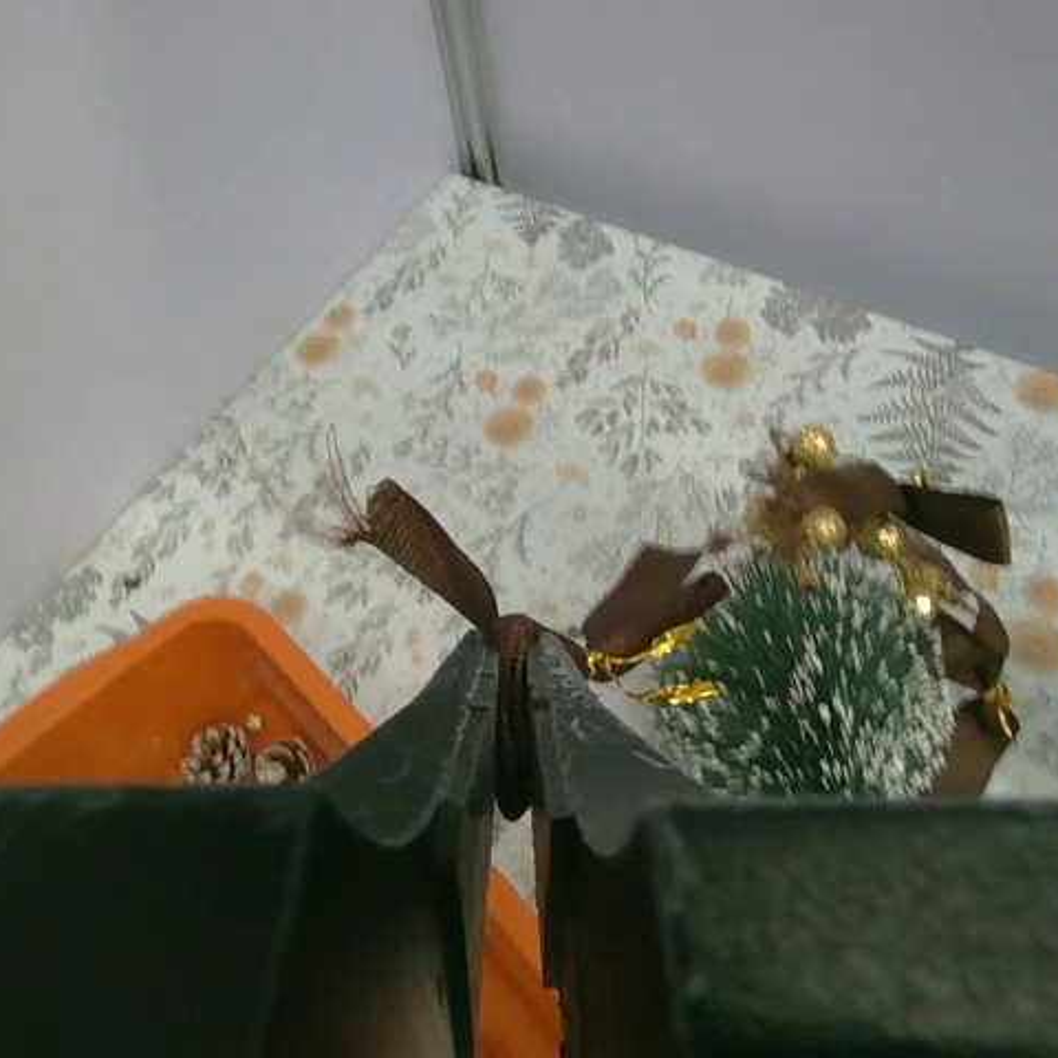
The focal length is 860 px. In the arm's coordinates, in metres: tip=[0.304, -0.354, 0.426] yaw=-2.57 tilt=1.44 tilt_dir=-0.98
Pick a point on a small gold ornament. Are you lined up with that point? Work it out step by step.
Small gold ornament: at (878, 538)
Where the gripper would land if it went straight down: (510, 648)
Offset right in the image ~ 0.100 m
Offset up in the image ~ 0.077 m
Image right, in the arm's axes = (cos(yaw), sin(yaw)) = (cos(-2.57), sin(-2.57)) = (-0.841, -0.541)
Image up, in the arm's axes = (-sin(yaw), cos(yaw)) = (0.541, -0.841)
Move = offset right * image right + offset up * image up = 0.100 * (-0.841, -0.541) + 0.077 * (0.541, -0.841) = (-0.042, -0.119) m
Goal = tip + move = (0.304, -0.354) + (-0.042, -0.119) = (0.262, -0.473) m
Length of the move = sqrt((-0.042)**2 + (-0.119)**2) = 0.126 m
Lined up (within 0.02 m)? 0.126 >= 0.02, so no
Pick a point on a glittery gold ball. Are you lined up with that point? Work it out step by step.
Glittery gold ball: at (814, 446)
Where the gripper would land if it went straight down: (510, 648)
Offset right in the image ~ 0.086 m
Offset up in the image ~ 0.112 m
Image right, in the arm's axes = (cos(yaw), sin(yaw)) = (cos(-2.57), sin(-2.57)) = (-0.841, -0.541)
Image up, in the arm's axes = (-sin(yaw), cos(yaw)) = (0.541, -0.841)
Move = offset right * image right + offset up * image up = 0.086 * (-0.841, -0.541) + 0.112 * (0.541, -0.841) = (-0.012, -0.141) m
Goal = tip + move = (0.304, -0.354) + (-0.012, -0.141) = (0.292, -0.495) m
Length of the move = sqrt((-0.012)**2 + (-0.141)**2) = 0.142 m
Lined up (within 0.02 m)? 0.142 >= 0.02, so no
